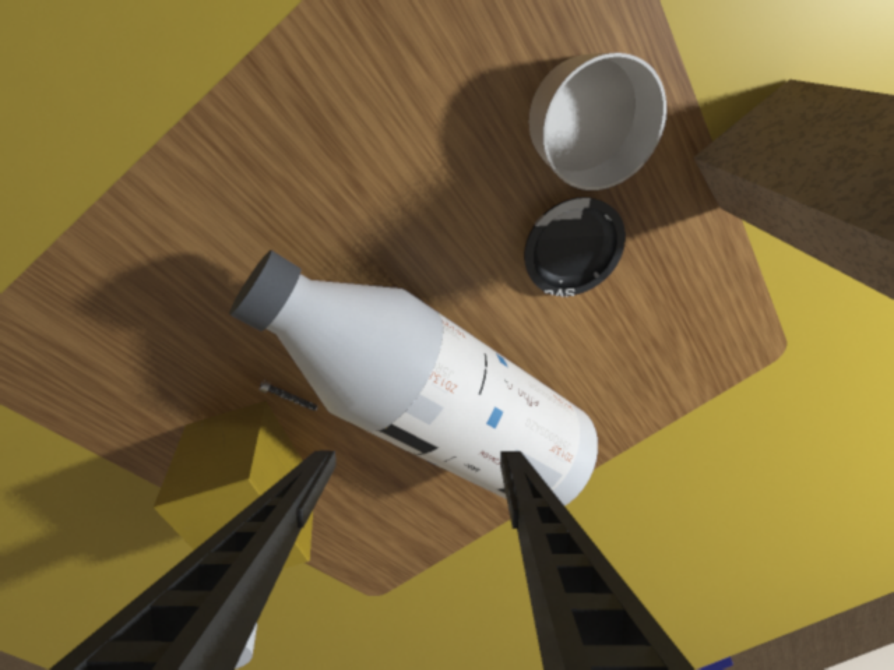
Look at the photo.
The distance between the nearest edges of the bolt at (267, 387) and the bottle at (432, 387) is 34 mm.
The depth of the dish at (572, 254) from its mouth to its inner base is 6 mm.
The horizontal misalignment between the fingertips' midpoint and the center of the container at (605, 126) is 105 mm.
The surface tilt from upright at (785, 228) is 0 deg.
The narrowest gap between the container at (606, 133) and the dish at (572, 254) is 10 mm.
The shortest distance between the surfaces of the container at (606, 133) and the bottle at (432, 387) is 76 mm.
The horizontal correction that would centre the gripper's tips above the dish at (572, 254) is 89 mm.
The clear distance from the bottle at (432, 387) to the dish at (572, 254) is 38 mm.
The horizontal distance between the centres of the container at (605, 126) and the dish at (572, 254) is 59 mm.
